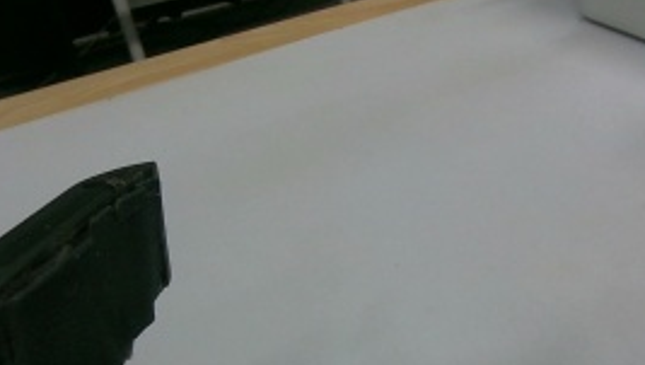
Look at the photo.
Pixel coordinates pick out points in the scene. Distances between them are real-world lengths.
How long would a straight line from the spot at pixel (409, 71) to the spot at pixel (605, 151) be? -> ~6.1 inches
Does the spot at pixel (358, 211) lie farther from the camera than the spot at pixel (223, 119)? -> no
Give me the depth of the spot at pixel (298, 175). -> 12.2 inches.
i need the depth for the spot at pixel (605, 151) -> 11.8 inches from the camera.
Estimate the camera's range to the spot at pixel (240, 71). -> Approximately 16.5 inches.
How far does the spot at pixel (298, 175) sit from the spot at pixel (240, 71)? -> That's roughly 5.8 inches.
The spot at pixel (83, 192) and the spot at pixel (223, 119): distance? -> 11.4 inches
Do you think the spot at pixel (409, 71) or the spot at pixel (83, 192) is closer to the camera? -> The spot at pixel (83, 192) is closer to the camera.
